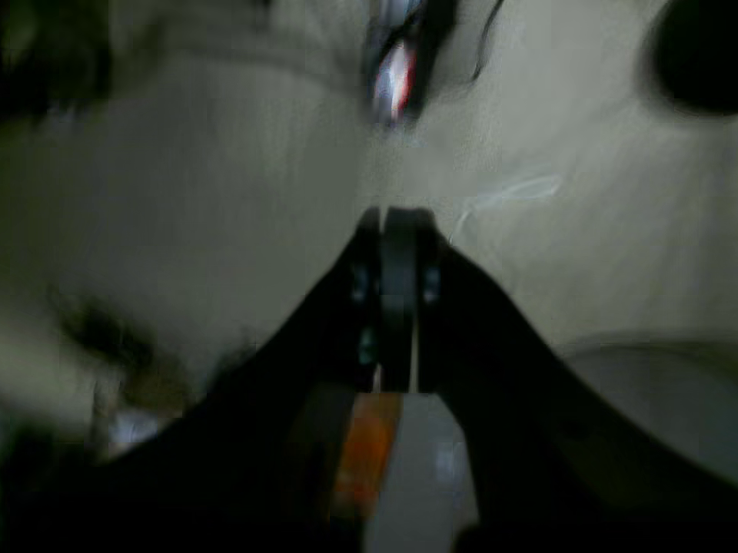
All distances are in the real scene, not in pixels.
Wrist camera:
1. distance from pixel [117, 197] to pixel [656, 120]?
approximately 125.4 cm
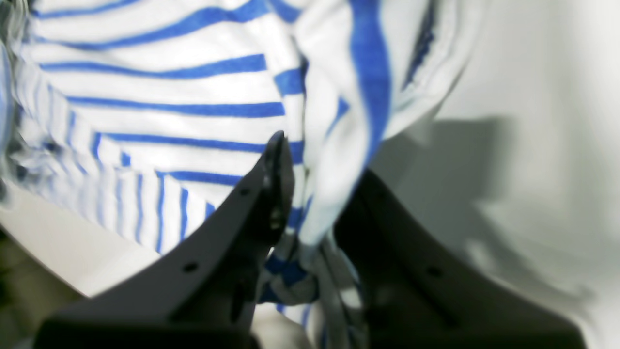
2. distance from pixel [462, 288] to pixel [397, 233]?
approximately 1.9 cm
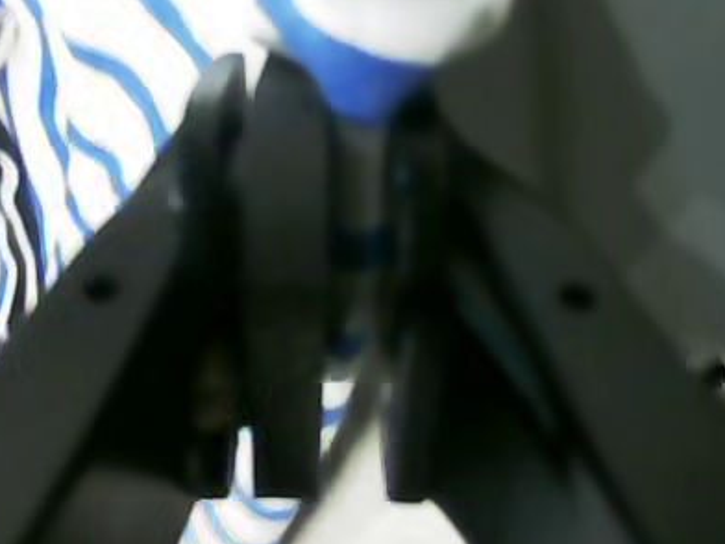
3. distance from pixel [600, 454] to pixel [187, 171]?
approximately 4.8 cm
